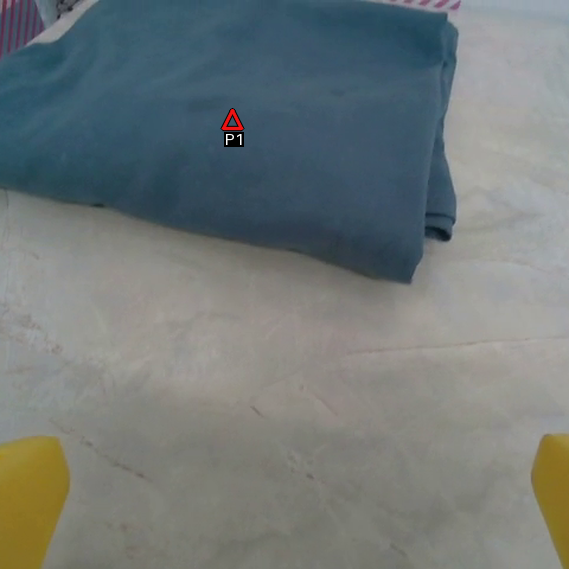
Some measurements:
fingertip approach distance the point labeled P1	0.135 m
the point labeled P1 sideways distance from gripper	0.026 m to the left
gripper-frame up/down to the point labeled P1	0.050 m up
